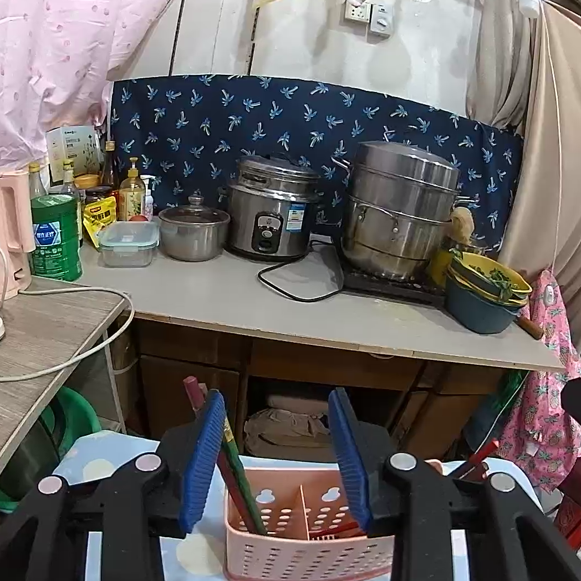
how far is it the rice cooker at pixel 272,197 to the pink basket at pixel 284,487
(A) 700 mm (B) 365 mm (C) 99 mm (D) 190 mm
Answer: (A) 700 mm
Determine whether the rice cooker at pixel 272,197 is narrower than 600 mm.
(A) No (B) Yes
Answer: (B) Yes
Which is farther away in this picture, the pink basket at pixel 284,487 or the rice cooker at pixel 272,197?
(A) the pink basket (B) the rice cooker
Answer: (B) the rice cooker
